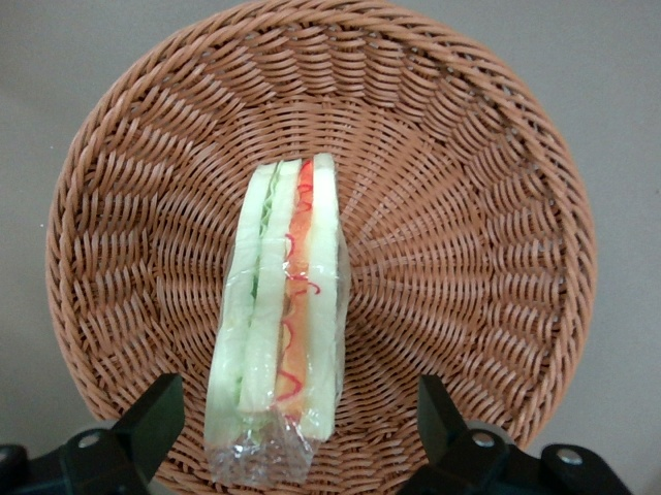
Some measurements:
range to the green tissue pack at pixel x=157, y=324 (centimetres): No green tissue pack in view
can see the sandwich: Yes
